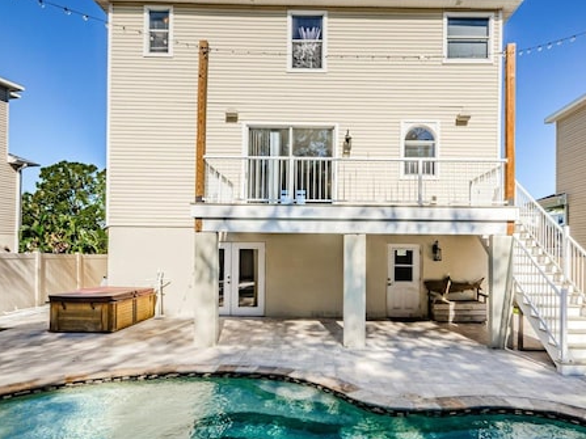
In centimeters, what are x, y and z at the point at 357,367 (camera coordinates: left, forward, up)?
(-102, 562, -233)

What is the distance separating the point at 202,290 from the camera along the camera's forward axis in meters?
6.99

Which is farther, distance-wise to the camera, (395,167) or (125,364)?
(395,167)

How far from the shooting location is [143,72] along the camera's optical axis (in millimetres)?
10094

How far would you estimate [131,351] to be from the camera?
664 cm

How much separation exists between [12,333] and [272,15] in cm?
951

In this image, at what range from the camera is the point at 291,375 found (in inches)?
209

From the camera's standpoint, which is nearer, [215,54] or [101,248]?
[215,54]

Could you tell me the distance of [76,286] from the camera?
12.4 metres

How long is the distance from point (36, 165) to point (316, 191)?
13.5 m

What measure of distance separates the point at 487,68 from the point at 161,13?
8558mm

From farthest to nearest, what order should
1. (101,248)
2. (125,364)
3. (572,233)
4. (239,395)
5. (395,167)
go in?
(101,248) → (572,233) → (395,167) → (125,364) → (239,395)

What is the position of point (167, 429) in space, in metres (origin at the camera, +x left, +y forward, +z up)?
(1.42, 4.24, -2.41)

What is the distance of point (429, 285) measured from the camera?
9.41 meters

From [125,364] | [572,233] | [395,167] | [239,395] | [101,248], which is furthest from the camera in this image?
[101,248]

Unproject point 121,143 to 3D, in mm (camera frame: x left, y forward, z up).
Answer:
(4369, 10032, 1932)

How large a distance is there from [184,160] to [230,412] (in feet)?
22.7

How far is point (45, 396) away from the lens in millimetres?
5027

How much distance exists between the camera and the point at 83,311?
26.7 ft

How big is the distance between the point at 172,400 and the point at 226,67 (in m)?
8.11

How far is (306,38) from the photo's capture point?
9.92 meters

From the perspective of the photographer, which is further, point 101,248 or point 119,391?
point 101,248

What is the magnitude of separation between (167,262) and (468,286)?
7848mm
